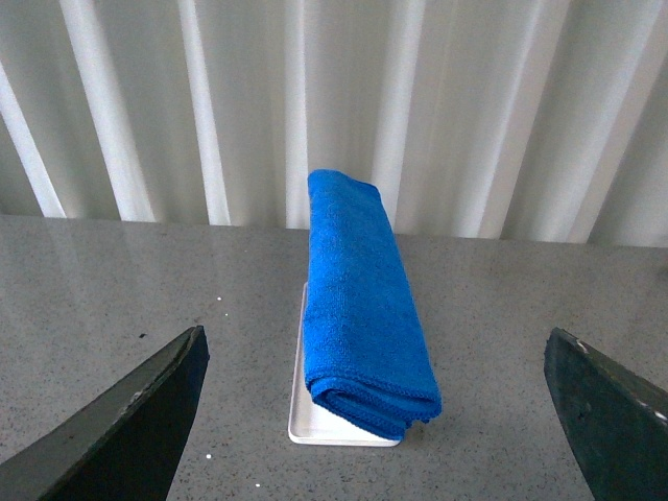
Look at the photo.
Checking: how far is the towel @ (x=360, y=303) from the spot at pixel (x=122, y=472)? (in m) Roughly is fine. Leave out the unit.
0.29
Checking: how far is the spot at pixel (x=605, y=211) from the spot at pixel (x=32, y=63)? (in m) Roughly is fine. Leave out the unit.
0.97
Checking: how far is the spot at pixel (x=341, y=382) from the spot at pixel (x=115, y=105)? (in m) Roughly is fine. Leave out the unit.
0.58
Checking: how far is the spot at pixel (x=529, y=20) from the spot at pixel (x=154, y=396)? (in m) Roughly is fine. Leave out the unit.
0.65
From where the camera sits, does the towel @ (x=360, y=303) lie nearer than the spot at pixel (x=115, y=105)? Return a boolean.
true
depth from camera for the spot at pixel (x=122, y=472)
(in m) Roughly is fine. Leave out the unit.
0.07
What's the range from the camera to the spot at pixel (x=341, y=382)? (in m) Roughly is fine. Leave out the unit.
0.29
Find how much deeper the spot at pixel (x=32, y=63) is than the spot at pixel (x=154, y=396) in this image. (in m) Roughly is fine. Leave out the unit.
0.55
